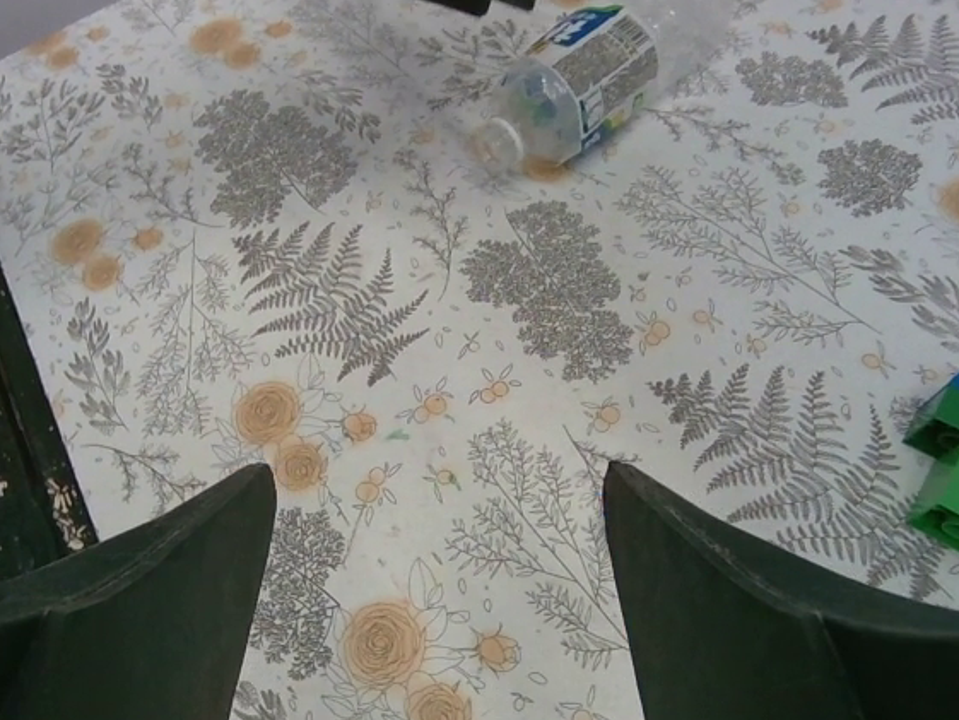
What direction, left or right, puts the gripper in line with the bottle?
Hmm, right.
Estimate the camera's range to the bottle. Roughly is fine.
Estimated at 404 millimeters.
